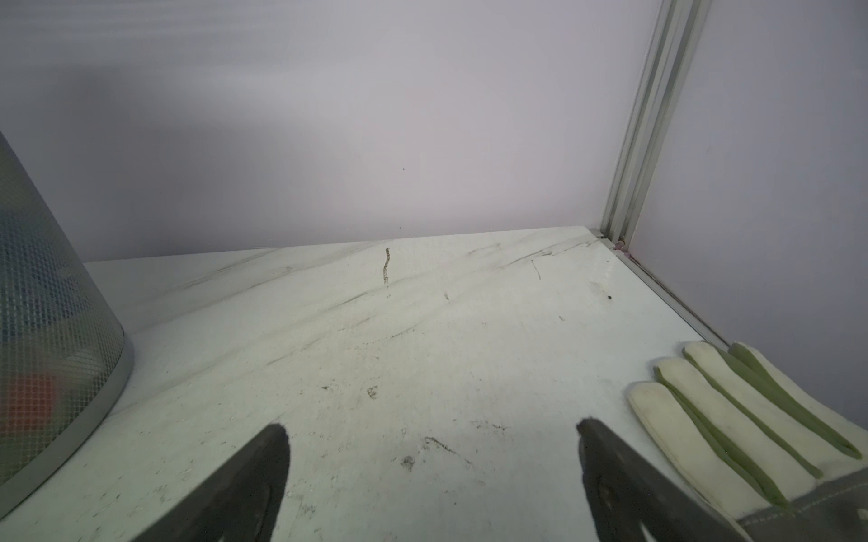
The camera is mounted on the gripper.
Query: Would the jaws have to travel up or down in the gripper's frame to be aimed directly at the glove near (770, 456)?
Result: down
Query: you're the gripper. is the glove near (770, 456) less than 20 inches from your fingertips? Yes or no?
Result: yes
